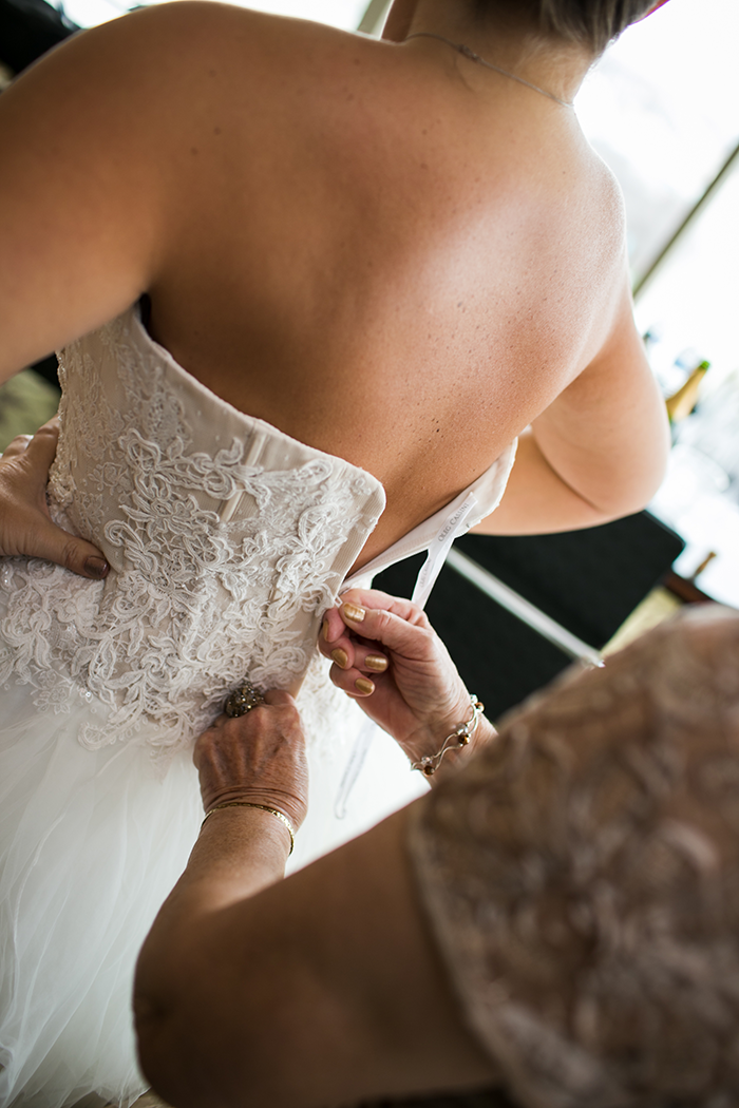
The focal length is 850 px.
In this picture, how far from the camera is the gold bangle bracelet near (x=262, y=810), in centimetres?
62.2 centimetres
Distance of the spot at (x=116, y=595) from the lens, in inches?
25.6 inches
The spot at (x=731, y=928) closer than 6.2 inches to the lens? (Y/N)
N
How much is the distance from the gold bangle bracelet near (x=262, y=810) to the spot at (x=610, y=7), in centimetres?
57.5 centimetres
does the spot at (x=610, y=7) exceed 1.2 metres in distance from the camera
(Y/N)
N
